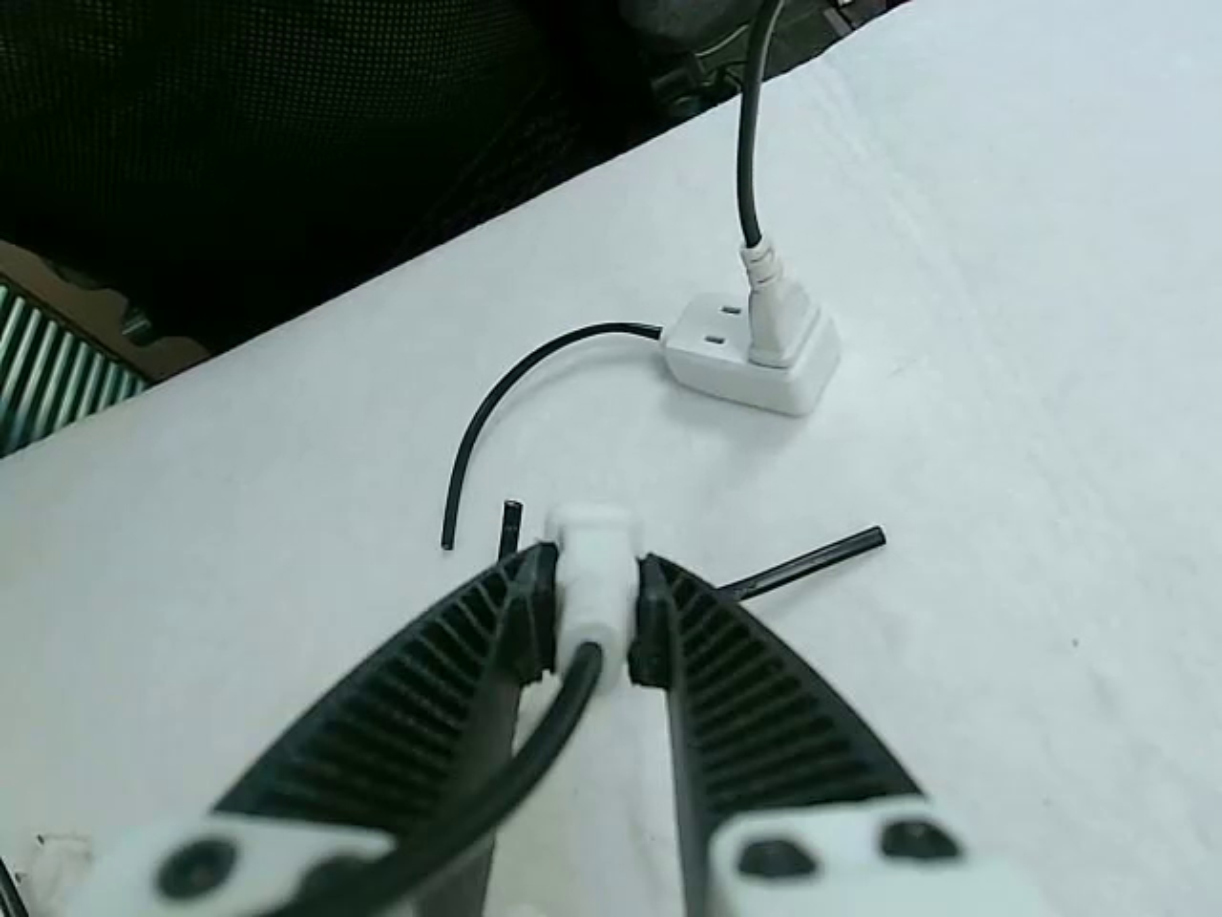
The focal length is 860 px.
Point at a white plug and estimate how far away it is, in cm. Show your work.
Pixel: (589, 537)
Edges: (558, 597), (636, 597)
Size in the image = 636 − 558 = 78 px
Actual size ≈ 1.2 cm
Depth = focal length × actual size ÷ size in the image = 860 × 1.2 ÷ 78 = 13.2 cm
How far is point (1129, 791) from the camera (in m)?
0.180
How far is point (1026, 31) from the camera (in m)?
0.303
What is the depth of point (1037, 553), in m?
0.212
